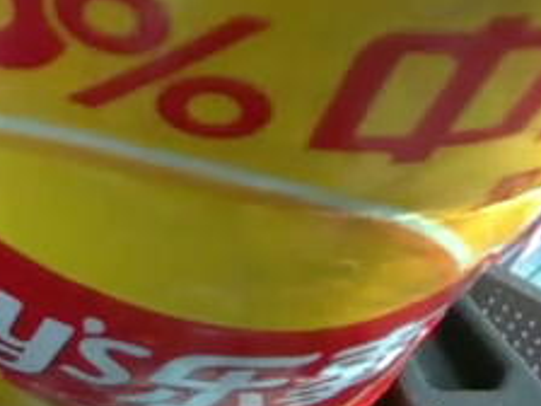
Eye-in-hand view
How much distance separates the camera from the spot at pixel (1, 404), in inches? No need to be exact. 3 in
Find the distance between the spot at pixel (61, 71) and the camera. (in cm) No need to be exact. 5 cm
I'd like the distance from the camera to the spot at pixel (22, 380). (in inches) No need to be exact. 3 in
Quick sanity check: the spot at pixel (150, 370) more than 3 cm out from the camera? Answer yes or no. Yes
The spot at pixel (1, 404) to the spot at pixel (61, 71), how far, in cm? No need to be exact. 5 cm
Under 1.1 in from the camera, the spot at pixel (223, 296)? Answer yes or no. No
